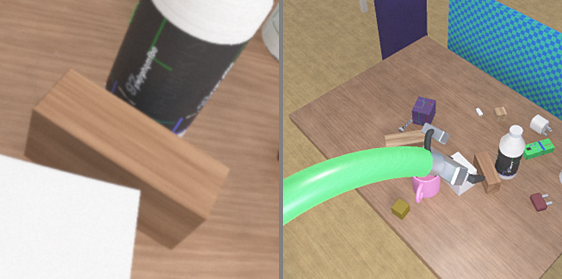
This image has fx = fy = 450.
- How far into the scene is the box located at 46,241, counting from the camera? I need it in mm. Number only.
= 163
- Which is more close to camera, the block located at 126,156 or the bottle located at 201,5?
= bottle
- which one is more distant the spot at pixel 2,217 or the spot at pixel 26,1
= spot at pixel 26,1
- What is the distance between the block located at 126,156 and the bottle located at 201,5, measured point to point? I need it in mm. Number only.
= 80
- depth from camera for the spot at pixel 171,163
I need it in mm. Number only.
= 226
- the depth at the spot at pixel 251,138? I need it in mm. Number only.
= 320
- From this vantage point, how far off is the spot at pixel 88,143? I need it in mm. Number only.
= 218
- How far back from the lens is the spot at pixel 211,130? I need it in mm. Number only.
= 312
